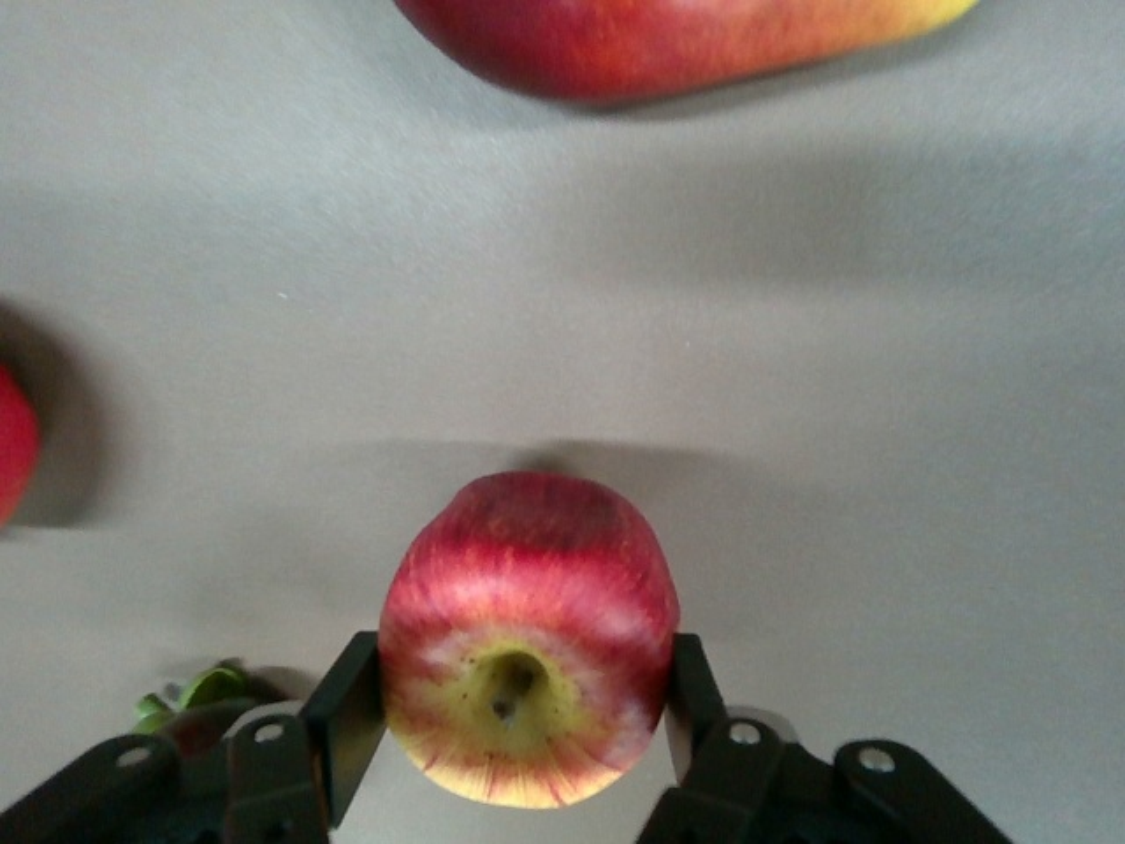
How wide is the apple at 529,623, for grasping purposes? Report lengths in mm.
Best guess: 61 millimetres.

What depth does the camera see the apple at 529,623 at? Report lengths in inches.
Maybe 5.3 inches.

